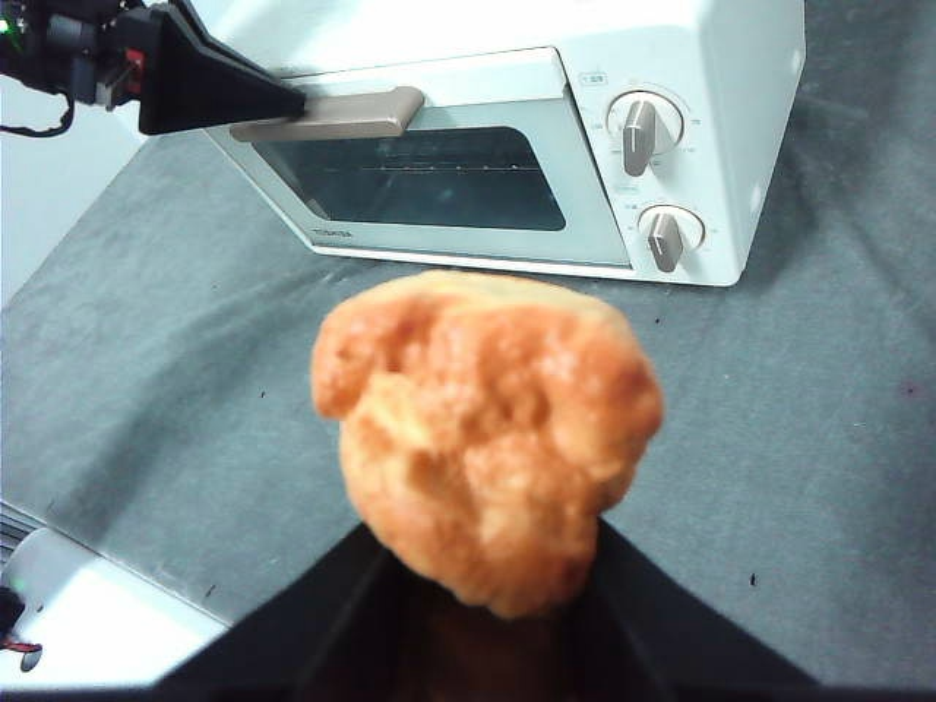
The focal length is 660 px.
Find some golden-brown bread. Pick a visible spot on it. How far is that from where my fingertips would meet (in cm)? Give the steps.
Where the fingertips would meet: pixel (485, 507), depth ~ 12.3 cm
Golden-brown bread: pixel (490, 440), depth ~ 8.4 cm
Forward = object depth - fingertip depth = 8.4 - 12.3 = -3.9 cm
Right of the fingertips ~ 0.0 cm
Down from the fingertips ~ -1.8 cm
Straight-line distance = sqrt(forward**2 + right**2 + down**2) = sqrt((-3.9)**2 + 0.0**2 + (-1.8)**2) = 4.3 cm
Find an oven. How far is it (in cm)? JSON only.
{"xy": [731, 132], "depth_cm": 32.6}
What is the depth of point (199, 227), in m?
0.74
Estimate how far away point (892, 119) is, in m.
0.45
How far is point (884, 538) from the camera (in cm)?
31.7
